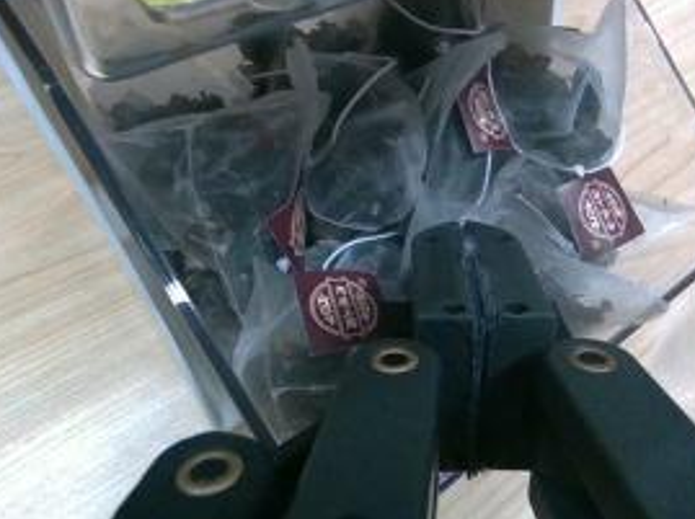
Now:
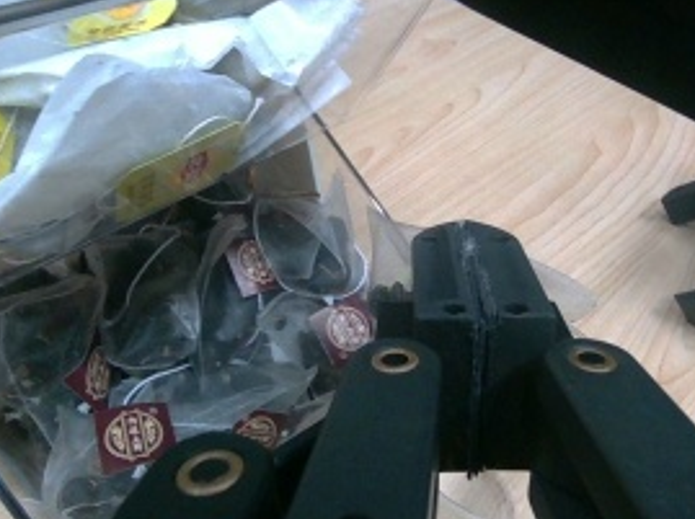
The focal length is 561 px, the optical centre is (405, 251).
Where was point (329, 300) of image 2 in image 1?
[579, 172]
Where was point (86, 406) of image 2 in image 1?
[286, 263]
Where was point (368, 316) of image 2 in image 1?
[625, 199]
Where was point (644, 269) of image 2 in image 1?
out of view
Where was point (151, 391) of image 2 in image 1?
[353, 258]
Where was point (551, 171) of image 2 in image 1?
out of view
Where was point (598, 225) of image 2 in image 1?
out of view
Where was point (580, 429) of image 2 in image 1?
on the gripper
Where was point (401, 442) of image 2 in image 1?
on the gripper
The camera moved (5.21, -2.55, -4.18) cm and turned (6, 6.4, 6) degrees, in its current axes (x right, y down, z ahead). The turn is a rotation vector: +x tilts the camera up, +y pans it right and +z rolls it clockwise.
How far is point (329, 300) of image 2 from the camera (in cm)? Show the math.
In image 1: (579, 172)
Lens distortion: small
Corrected for the turn = (579, 172) rotated by (-6, -6.4, -6) degrees = (505, 219)
Parallax in x = 505 - 329 = 176 px
Pixels from centre = 505 - 405 = 100 px
Depth = (focal length · move right - pixels from centre · move ahead) / parallax = (561 · 5.21 - 100 · (-4.18)) / 176 = (2922.81 - (-418)) / 176 = 3340.81 / 176 = 19.0 cm
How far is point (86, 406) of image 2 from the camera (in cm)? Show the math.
In image 1: (286, 263)
Lens distortion: small
Corrected for the turn = (286, 263) rotated by (-6, -6.4, -6) degrees = (222, 340)
Parallax in x = 222 - 86 = 136 px
Pixels from centre = 222 - 405 = -183 px
Depth = (focal length · move right - pixels from centre · move ahead) / parallax = (561 · 5.21 - (-183) · (-4.18)) / 136 = (2922.81 - 764.94) / 136 = 2157.87 / 136 = 15.9 cm
